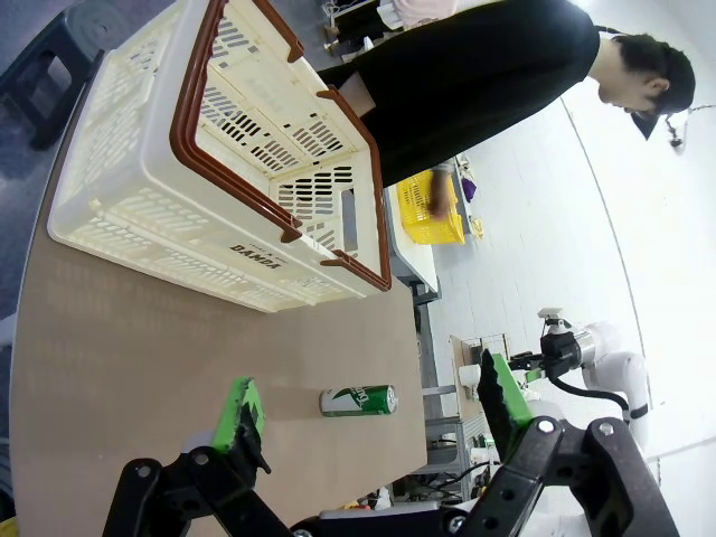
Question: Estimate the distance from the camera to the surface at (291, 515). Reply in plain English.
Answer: About 0.55 m from the camera.

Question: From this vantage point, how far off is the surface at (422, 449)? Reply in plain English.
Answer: It's 1.19 m away.

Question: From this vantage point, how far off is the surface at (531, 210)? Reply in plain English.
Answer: Its depth is about 4.54 m.

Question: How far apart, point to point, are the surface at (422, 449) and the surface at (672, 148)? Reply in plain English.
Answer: About 4.94 m.

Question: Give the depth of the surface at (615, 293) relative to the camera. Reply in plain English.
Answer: 3.87 m.

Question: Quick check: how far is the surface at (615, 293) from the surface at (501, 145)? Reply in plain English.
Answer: Looks like 2.38 m.

